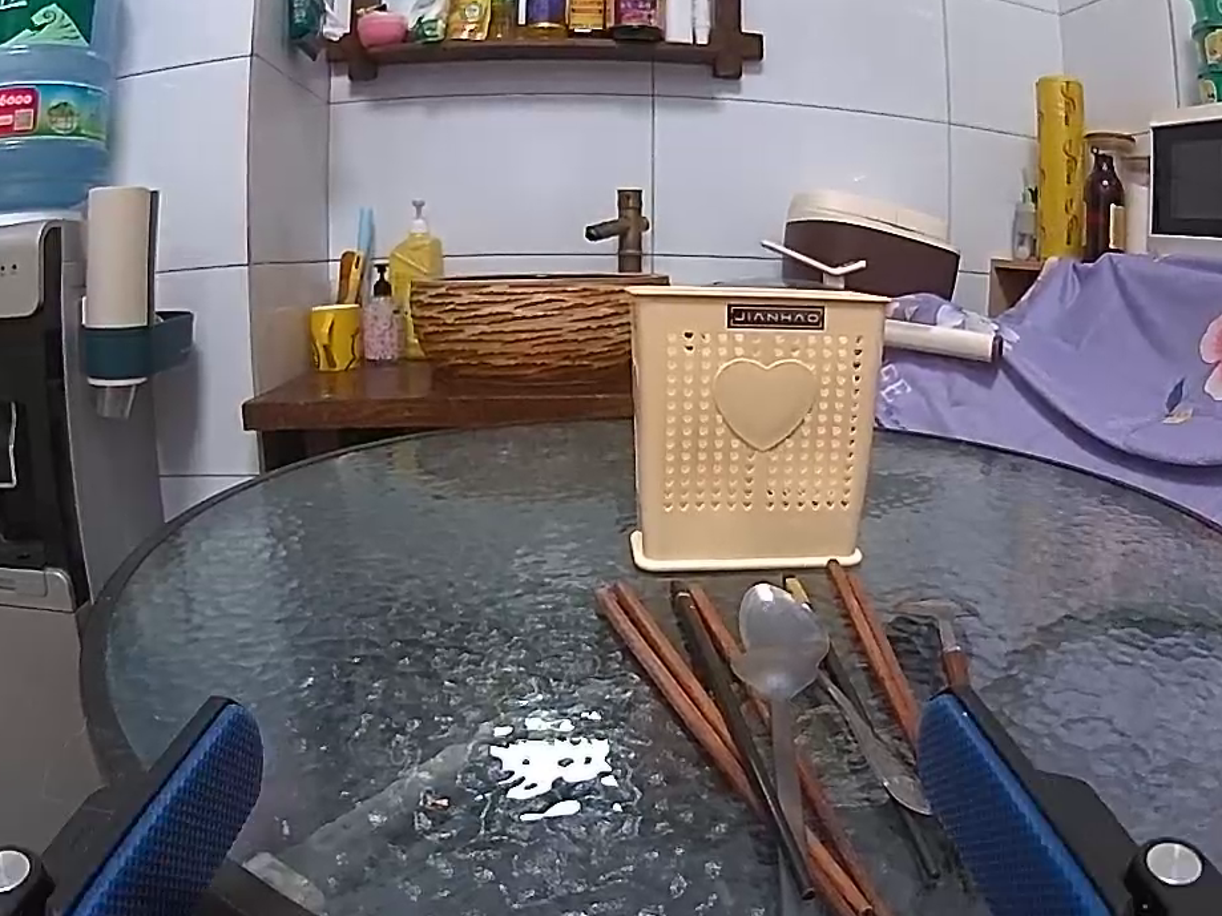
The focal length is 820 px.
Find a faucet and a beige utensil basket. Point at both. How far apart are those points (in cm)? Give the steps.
Faucet: pixel (628, 225), depth ≈ 133.6 cm
Beige utensil basket: pixel (753, 392), depth ≈ 42.9 cm
Difference in the image plane ≈ 36.3 cm
Depth difference = 133.6 − 42.9 = 90.7 cm
Straight-line distance = √(difference in the image plane² + depth difference²) = √(36.3² + 90.7²) = 97.7 cm
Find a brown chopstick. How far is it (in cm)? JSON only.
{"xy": [716, 626], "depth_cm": 37.5}
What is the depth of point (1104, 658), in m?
0.33
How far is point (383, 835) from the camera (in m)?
0.24
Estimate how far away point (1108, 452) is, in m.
0.86
